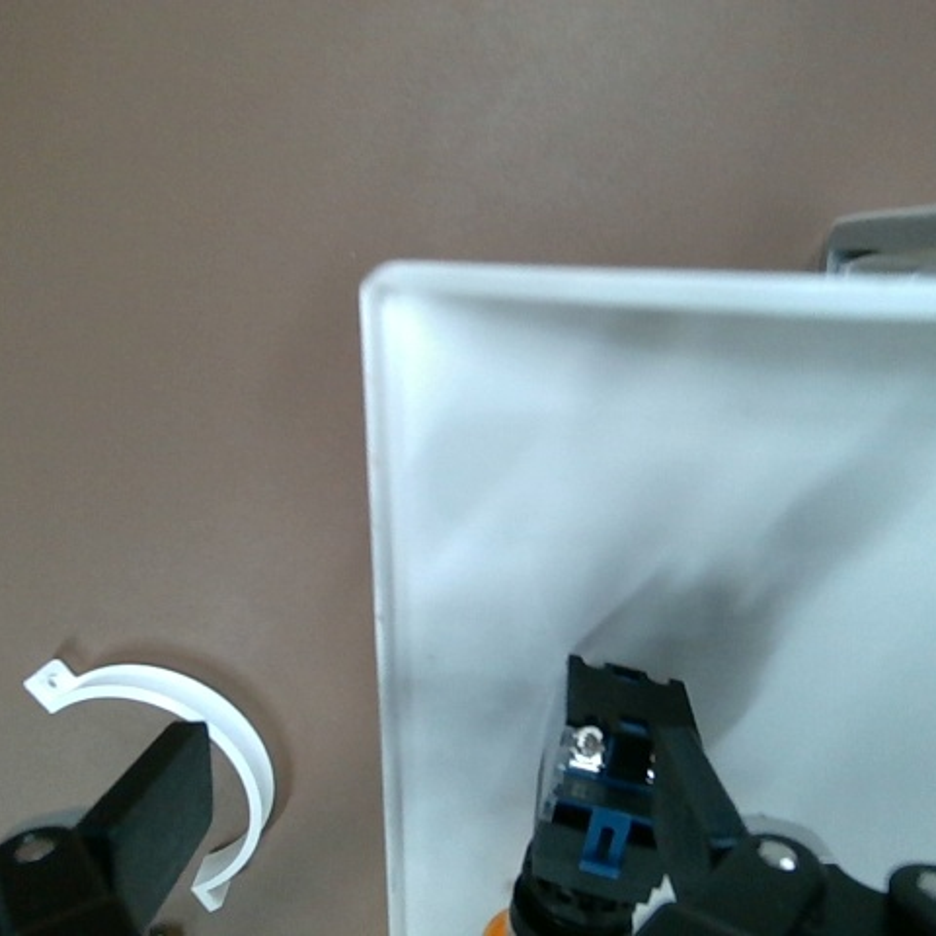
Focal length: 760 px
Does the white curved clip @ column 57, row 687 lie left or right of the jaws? left
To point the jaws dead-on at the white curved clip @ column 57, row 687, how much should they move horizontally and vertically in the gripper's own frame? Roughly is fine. Shift 25 centimetres left and 11 centimetres down.
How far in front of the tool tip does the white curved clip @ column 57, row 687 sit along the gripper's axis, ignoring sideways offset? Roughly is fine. Still 29 centimetres.
